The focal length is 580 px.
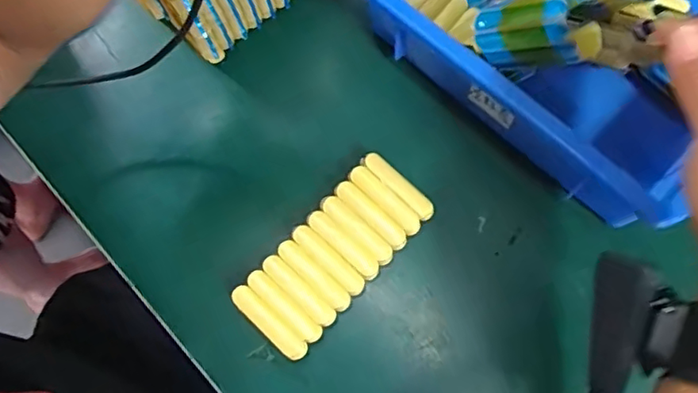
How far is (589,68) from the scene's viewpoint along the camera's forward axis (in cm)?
47.3

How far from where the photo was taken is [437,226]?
0.452m

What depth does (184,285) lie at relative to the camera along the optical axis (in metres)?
0.441

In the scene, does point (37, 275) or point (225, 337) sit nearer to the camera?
point (225, 337)

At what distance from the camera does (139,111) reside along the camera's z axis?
48.7cm

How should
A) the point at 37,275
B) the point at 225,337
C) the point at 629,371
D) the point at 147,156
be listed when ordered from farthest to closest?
the point at 37,275 → the point at 147,156 → the point at 225,337 → the point at 629,371

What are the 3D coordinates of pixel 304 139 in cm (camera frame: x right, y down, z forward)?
(-3.7, -4.7, 48.9)

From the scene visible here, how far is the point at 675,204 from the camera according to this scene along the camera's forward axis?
362 mm

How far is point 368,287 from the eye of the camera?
44.7 centimetres

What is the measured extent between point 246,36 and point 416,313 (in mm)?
276

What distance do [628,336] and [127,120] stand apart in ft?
1.306

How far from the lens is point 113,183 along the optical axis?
1.534ft

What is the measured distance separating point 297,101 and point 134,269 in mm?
189

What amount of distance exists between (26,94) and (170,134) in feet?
0.362

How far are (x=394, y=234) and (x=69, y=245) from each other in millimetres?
1008

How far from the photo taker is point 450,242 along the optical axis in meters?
0.448

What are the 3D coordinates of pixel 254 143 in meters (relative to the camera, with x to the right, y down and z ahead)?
(-0.080, -0.045, 0.491)

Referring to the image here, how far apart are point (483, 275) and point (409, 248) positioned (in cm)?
5.9

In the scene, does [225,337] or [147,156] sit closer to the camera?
[225,337]

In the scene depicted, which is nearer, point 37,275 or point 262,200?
point 262,200

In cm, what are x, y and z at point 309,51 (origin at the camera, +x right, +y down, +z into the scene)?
(-3.4, -12.6, 50.8)

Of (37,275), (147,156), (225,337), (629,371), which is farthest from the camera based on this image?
(37,275)

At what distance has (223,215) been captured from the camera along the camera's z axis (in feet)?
1.538
